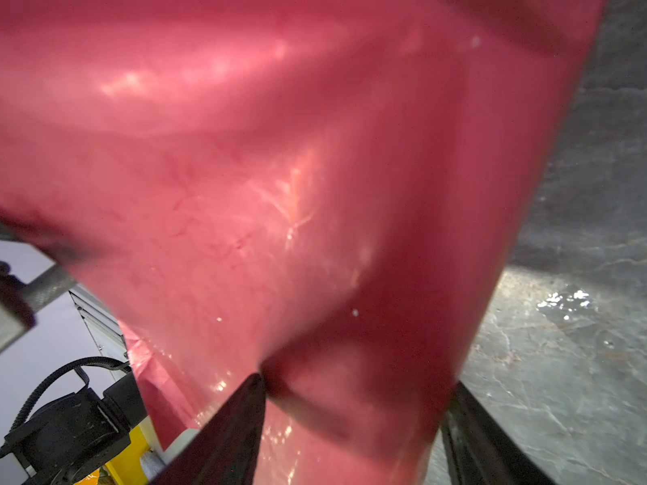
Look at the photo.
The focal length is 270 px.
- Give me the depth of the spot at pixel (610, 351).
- 9.9 cm
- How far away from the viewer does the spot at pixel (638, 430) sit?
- 10.4 cm
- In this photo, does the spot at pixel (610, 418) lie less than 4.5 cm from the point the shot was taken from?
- No
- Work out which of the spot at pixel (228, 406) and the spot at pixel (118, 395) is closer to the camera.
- The spot at pixel (228, 406)
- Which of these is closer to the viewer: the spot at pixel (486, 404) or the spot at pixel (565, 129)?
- The spot at pixel (565, 129)
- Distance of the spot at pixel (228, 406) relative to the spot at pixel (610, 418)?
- 15.7 cm
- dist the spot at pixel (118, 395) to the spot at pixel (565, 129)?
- 50.4 cm
